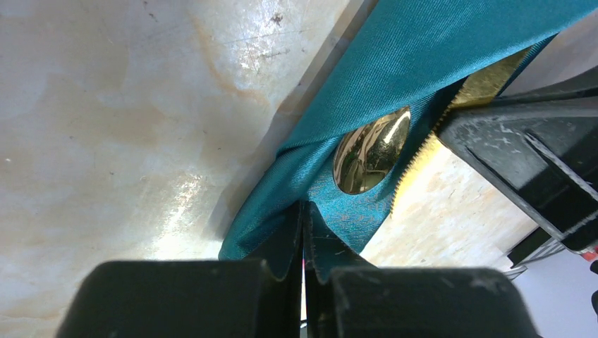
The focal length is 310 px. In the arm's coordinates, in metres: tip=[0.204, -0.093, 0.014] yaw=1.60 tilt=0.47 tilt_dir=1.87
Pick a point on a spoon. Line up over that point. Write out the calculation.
Spoon: at (368, 151)
Spot straight below the gripper: (299, 200)
Gap right in the picture ≈ 0.026 m
Gap up in the picture ≈ 0.033 m
Picture right, in the arm's axes = (cos(yaw), sin(yaw)) = (cos(1.60), sin(1.60)) = (-0.029, 1.000)
Picture up, in the arm's axes = (-sin(yaw), cos(yaw)) = (-1.000, -0.029)
Move = gap right * picture right + gap up * picture up = 0.026 * (-0.029, 1.000) + 0.033 * (-1.000, -0.029) = (-0.034, 0.025) m
Target = tip + move = (0.204, -0.093) + (-0.034, 0.025) = (0.170, -0.068) m
Distance to move = sqrt((-0.034)^2 + 0.025^2) = 0.042 m
Already lined up (within 0.02 m)? 0.042 >= 0.02, so no
